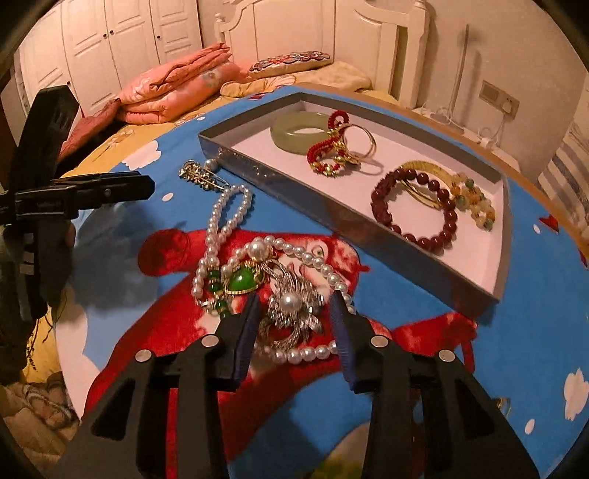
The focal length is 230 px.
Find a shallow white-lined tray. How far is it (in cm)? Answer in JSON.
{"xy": [475, 250], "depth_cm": 14.2}
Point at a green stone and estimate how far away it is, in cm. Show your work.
Location: (242, 280)
Endpoints: (239, 267), (242, 291)
Size in pixels = √((242 - 239)² + (291 - 267)²) = 24 px
Real size ≈ 1.5 cm
Distance = focal length · real size / size in pixels = 230 · 1.5 / 24 = 14.4 cm
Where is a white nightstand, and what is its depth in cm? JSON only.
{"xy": [471, 135], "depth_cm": 61.2}
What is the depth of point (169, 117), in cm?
77.0
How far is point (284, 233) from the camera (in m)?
0.160
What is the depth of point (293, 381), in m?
0.103
